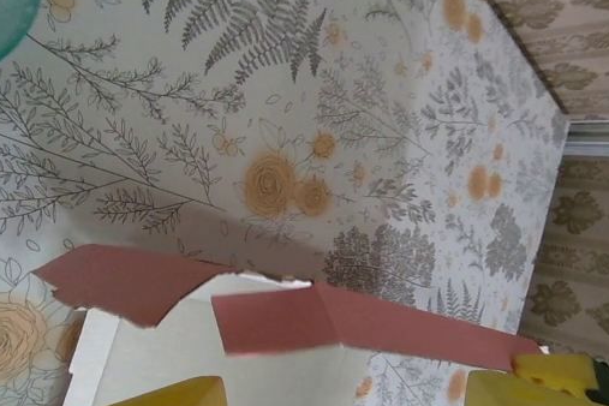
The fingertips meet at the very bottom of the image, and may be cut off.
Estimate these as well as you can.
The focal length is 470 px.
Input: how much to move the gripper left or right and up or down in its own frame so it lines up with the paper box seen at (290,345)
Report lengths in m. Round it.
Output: left by 0.02 and down by 0.03
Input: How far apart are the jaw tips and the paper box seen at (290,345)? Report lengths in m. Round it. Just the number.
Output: 0.06
